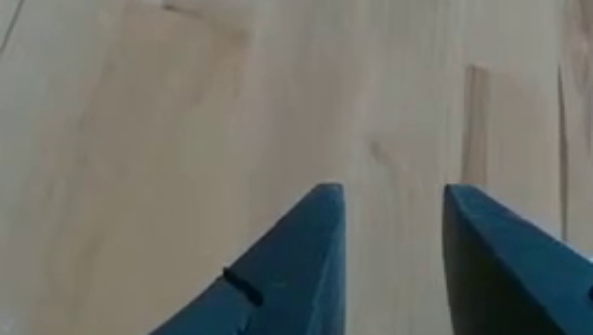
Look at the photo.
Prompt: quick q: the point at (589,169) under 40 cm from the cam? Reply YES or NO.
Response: YES.

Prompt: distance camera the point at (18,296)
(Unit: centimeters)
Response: 21.3

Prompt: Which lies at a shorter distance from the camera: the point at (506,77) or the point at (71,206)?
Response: point at (71,206)

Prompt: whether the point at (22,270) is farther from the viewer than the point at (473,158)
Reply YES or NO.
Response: NO.

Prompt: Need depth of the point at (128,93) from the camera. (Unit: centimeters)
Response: 24.2

